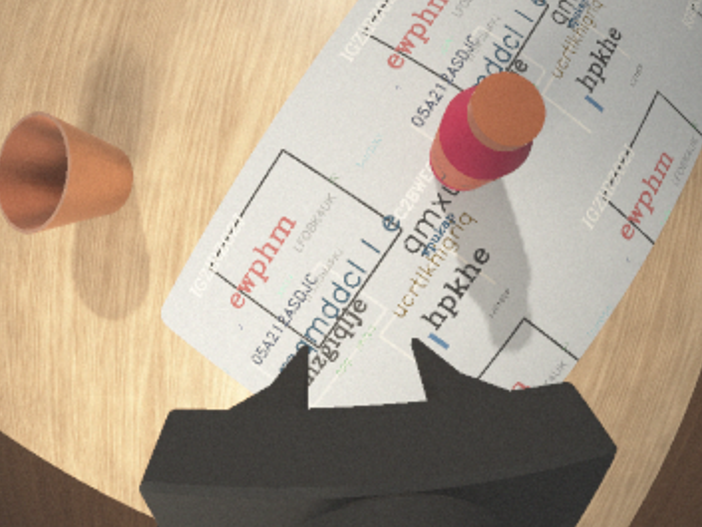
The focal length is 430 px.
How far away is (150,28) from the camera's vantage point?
0.304 meters

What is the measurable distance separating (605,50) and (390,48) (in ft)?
0.557

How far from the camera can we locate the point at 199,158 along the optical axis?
31.0 cm

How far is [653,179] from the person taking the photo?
0.268 m

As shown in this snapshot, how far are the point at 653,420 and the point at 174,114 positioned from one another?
47.5 centimetres

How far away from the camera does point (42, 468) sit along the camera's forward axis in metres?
1.284

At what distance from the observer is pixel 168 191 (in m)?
0.316

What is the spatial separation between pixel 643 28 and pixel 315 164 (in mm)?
293

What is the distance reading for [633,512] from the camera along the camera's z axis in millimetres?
295

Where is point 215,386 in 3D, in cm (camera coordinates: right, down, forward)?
(-10.9, 10.1, 32.7)

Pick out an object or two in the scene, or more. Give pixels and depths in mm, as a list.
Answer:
- cup (44, 172): 280 mm
- bottle (496, 124): 151 mm

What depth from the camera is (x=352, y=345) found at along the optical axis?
1.008ft

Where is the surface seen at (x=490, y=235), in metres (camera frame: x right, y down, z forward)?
(0.097, -0.019, 0.288)

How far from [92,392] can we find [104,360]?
4.2 centimetres

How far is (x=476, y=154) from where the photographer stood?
178mm
